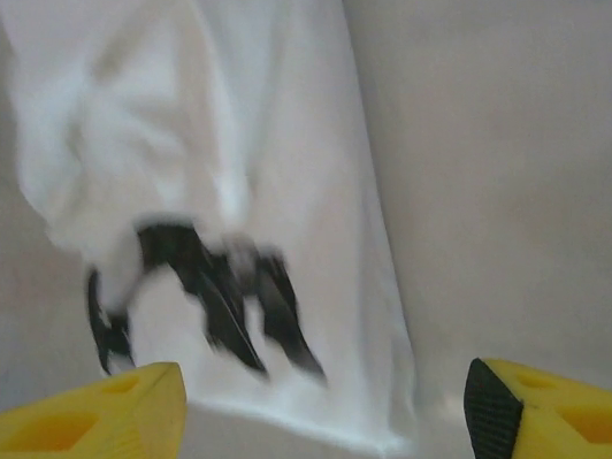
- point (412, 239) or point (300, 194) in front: Point (412, 239).
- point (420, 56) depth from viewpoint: 0.159 m.
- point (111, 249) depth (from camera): 0.332 m.
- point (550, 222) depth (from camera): 0.145 m.
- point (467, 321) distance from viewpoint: 0.171 m.
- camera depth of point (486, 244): 0.160 m.
